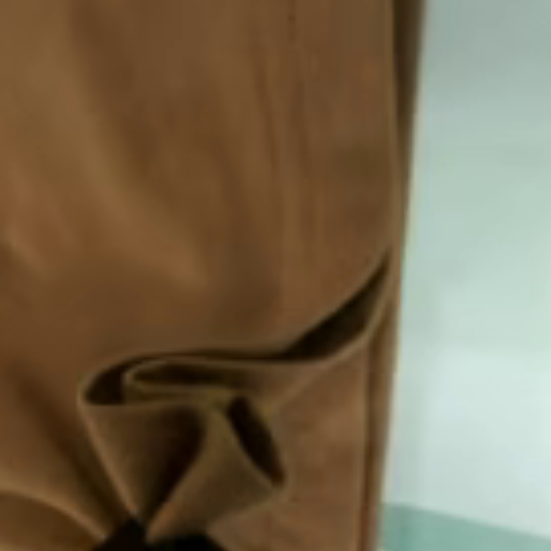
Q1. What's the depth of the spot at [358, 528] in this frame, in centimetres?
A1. 22

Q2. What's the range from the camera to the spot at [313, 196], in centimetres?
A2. 18

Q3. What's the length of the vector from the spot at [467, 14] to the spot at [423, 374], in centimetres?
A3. 7

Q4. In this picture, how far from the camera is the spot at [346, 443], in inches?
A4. 8

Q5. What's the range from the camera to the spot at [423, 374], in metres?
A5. 0.20

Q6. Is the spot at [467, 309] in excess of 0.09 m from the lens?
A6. Yes.

